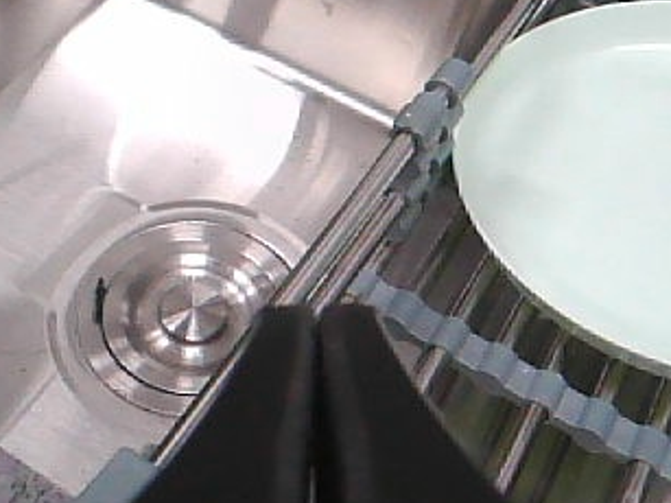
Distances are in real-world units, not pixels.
| distance between the point at <326, 298> and the point at <134, 84> | 346 millimeters |
| distance from camera to the point at <401, 377> | 100 millimeters |
| straight-line distance the point at <151, 20> to the point at <401, 377> | 566 millimeters |
| farther item, the point at <328, 471> vs the point at <184, 5> | the point at <184, 5> |
| distant one of the point at <326, 298>, the point at <151, 20> | the point at <151, 20> |
| depth to the point at <134, 84> | 604 millimeters |
| the point at <208, 145> camera range | 580 millimeters |
